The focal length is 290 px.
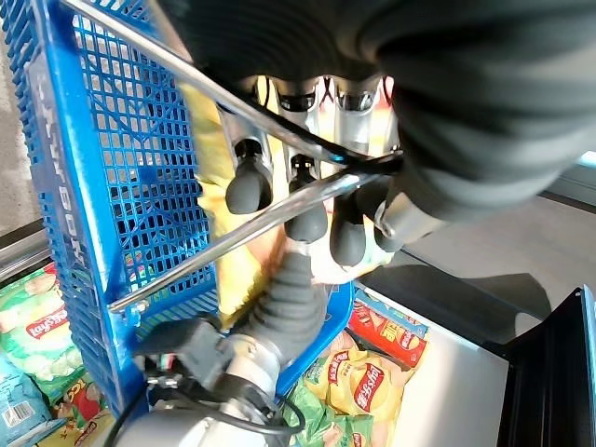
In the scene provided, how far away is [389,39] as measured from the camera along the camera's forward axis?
0.050m

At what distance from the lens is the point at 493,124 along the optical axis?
0.164 feet

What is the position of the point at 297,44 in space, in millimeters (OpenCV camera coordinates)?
(-2, -43, 65)

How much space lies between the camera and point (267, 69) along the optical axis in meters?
0.078

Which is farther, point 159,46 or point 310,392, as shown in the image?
point 310,392

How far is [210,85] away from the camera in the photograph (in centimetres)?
8.6

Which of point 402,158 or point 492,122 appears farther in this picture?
point 402,158

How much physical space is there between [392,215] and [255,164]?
0.198ft

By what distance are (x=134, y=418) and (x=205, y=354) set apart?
65mm

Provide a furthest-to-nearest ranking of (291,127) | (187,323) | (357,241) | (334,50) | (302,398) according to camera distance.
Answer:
(302,398)
(187,323)
(357,241)
(291,127)
(334,50)

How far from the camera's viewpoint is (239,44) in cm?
6.9

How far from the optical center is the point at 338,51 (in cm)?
6.4

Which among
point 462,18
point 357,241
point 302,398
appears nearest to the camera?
point 462,18

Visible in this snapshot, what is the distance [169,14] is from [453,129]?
0.068 m

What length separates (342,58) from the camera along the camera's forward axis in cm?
6.8

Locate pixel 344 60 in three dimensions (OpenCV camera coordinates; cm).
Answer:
(0.9, -4.2, 6.8)

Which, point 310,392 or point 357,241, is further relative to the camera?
point 310,392

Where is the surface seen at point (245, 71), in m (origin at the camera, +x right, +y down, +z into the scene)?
(-0.016, -0.046, 0.080)

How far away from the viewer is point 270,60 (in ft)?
0.240

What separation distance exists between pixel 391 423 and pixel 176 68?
555 millimetres

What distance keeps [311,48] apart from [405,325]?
1.927ft

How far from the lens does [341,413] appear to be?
1.598 feet
